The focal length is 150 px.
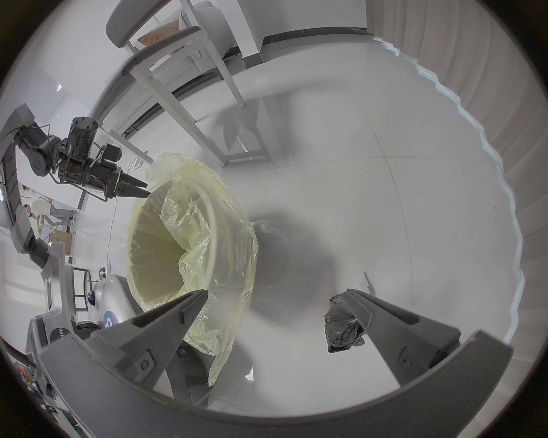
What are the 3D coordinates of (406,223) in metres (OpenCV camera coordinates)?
(0.348, 0.009, 0.305)

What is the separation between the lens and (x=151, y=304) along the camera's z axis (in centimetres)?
15.9

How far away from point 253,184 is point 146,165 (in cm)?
86.9

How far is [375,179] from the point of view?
14.13 inches

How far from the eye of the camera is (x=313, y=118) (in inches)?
18.87

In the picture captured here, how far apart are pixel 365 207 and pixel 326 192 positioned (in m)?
0.11

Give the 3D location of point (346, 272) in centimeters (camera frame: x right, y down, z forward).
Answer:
(17.6, 12.7, 32.2)

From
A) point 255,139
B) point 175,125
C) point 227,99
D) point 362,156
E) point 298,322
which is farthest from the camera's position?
point 175,125

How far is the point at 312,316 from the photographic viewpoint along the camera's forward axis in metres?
0.31

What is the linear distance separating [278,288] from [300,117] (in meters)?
0.59

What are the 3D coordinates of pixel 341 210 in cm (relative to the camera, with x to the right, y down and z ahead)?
(17.7, -2.3, 36.5)

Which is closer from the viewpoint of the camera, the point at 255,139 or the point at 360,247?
the point at 360,247

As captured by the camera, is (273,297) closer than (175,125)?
Yes

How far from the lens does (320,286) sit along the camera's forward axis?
0.33m

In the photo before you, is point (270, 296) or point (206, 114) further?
point (206, 114)

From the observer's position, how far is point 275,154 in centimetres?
47.4

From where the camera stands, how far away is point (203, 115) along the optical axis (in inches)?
27.96

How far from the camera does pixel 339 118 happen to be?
44.9 centimetres

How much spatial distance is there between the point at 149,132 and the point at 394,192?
171.8cm

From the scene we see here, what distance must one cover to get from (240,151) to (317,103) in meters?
0.37

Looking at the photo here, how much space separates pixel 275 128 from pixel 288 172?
0.22 m

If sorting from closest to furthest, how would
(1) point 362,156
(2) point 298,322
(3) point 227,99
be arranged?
(2) point 298,322 → (1) point 362,156 → (3) point 227,99

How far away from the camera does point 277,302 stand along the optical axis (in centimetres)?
34.7
